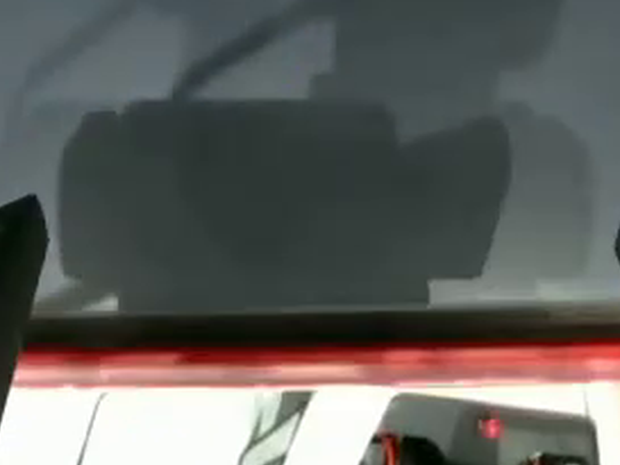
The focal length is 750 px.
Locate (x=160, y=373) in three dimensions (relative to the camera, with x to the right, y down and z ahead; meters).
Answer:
(-0.035, 0.033, 0.173)

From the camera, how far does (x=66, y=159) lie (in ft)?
0.546

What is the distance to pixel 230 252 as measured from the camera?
17.1 cm

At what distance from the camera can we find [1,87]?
0.539 ft

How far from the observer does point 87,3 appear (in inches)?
6.45

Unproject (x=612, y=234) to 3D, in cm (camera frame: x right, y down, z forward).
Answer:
(6.8, 0.1, 17.3)

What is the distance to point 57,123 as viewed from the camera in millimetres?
166

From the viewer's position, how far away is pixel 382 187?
0.171 m

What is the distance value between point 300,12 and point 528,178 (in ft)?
0.205

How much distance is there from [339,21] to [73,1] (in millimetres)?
58

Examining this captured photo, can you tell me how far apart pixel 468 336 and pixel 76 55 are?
0.109 metres

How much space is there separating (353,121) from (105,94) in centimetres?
5.5

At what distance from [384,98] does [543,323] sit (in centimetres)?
6.4

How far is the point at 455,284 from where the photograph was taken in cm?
17.4

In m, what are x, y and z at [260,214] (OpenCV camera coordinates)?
(-0.011, -0.004, 0.171)

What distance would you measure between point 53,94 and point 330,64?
61 mm

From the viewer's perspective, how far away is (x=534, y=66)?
0.557ft

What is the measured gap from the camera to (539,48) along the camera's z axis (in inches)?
6.67
